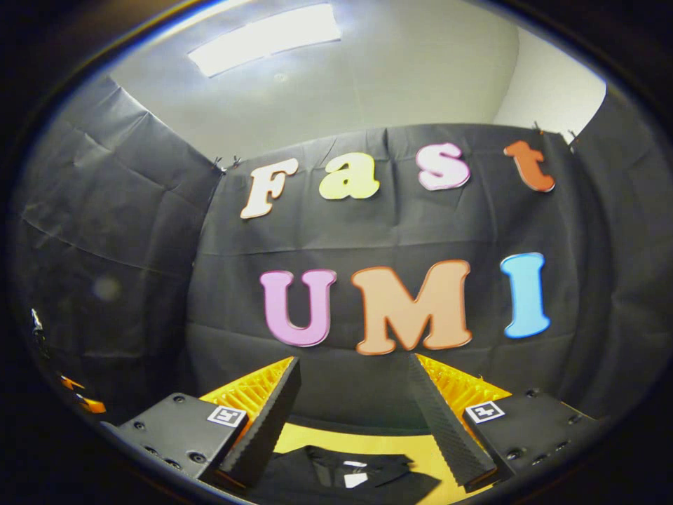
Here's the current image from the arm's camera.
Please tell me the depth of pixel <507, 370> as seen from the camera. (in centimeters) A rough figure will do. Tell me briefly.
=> From where the picture was taken, pixel <507, 370> is about 45 centimeters away.
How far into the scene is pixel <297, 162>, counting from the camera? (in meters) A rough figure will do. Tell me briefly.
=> The depth of pixel <297, 162> is 0.96 meters.
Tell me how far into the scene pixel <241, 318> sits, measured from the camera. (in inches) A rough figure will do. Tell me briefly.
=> Looking through the camera, pixel <241, 318> is about 29 inches away.
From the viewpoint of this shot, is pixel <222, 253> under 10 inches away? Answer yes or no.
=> No.
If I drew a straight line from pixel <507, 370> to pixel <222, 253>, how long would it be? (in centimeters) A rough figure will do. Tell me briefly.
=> Pixel <507, 370> and pixel <222, 253> sit about 114 centimeters from each other.
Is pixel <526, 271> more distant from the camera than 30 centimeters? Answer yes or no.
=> Yes.
